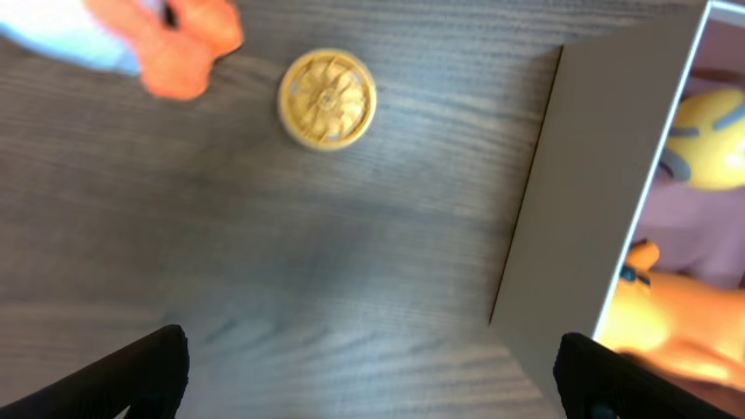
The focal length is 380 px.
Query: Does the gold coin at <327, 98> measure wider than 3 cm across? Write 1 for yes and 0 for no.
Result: 1
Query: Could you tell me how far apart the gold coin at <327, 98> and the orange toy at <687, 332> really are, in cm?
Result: approximately 23.9 cm
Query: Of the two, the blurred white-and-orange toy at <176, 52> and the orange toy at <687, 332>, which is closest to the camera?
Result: the blurred white-and-orange toy
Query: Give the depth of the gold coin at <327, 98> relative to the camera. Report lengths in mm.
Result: approximately 197 mm
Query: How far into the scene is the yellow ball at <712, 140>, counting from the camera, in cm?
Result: approximately 19.9 cm
